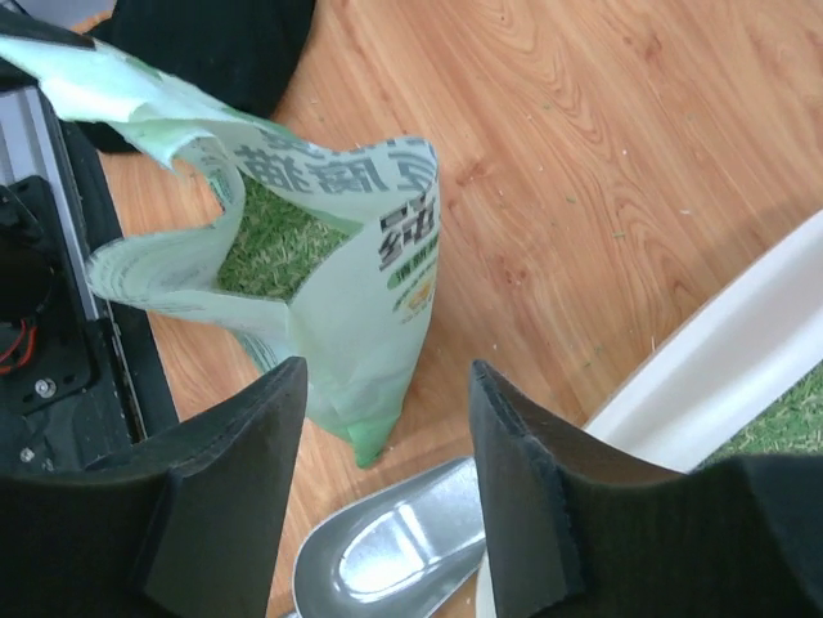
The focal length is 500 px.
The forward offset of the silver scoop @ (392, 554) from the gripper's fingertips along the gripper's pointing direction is 0.3in.
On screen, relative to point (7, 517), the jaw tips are higher.
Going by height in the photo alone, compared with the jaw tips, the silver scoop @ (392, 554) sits lower.
